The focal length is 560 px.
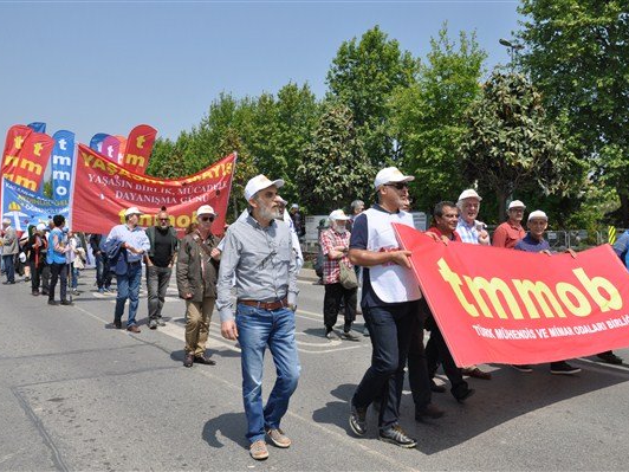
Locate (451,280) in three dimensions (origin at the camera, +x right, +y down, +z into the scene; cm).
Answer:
(118, 39, 486)

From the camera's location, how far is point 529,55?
24403 mm

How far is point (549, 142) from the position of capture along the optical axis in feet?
61.4

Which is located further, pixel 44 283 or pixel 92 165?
pixel 44 283

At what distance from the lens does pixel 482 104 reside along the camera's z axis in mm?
19237

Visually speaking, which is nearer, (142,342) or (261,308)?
(261,308)

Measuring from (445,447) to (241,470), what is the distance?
1549 mm

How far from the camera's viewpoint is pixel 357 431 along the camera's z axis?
4512 millimetres

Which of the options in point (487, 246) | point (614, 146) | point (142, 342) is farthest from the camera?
point (614, 146)

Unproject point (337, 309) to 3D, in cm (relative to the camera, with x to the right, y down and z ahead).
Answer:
(36, 115, 881)

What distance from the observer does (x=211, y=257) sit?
7.21 meters

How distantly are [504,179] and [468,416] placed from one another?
15652 mm

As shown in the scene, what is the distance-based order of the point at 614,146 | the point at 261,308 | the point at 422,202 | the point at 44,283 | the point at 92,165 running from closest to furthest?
the point at 261,308 < the point at 92,165 < the point at 44,283 < the point at 614,146 < the point at 422,202

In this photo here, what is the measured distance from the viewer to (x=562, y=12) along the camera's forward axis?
72.9 feet

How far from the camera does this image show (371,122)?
40.7m

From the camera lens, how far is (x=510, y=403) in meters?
5.31

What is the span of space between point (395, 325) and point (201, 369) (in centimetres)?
335

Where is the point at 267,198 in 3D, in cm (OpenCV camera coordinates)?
(-36, -29, 432)

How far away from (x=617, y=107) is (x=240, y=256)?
22647 mm

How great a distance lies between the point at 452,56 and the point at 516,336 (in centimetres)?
2630

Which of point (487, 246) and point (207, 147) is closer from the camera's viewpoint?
point (487, 246)

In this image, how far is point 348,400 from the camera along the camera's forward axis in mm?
5571

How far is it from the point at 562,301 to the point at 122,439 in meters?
4.43
